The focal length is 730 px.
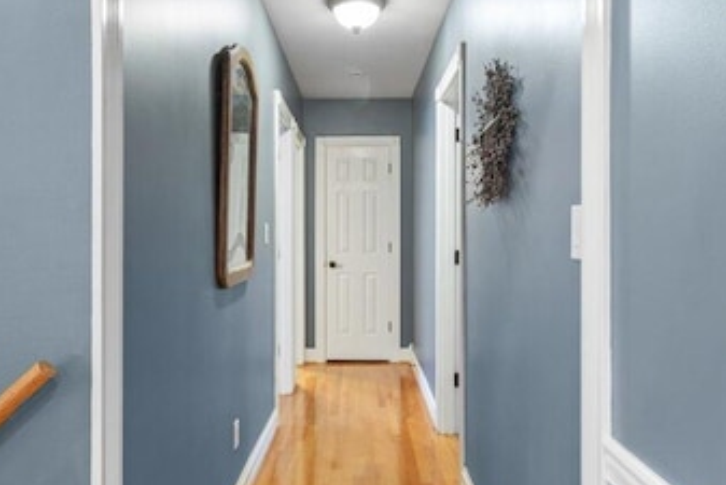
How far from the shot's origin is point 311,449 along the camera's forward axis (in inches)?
160

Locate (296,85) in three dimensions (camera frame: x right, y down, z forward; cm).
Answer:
(-53, -125, 579)

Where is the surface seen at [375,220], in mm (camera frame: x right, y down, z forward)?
(117, -195, 6426)

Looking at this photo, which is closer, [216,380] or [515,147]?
[515,147]

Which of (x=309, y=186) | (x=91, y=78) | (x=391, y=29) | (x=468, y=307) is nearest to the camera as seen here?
(x=91, y=78)

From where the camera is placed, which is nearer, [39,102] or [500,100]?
[39,102]

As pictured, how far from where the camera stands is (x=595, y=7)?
1446 mm

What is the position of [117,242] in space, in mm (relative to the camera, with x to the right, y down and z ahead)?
(-503, -2, 1519)

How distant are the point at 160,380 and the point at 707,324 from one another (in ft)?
4.74

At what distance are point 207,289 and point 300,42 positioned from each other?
2.50m

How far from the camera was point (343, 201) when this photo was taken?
21.0 feet

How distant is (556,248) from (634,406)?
575 millimetres

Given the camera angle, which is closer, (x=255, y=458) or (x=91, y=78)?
(x=91, y=78)

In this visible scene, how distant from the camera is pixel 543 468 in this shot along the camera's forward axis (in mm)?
1968

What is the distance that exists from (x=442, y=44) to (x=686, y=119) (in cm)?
327

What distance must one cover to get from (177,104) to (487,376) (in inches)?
60.3

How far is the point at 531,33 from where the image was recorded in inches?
82.3

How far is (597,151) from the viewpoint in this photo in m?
1.45

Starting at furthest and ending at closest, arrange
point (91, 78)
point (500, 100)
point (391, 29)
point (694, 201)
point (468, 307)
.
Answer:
point (391, 29) > point (468, 307) > point (500, 100) > point (91, 78) > point (694, 201)

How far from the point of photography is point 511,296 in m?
2.37

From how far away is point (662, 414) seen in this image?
120cm

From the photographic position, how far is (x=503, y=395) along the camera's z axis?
8.26 feet

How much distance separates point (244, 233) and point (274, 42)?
166 centimetres
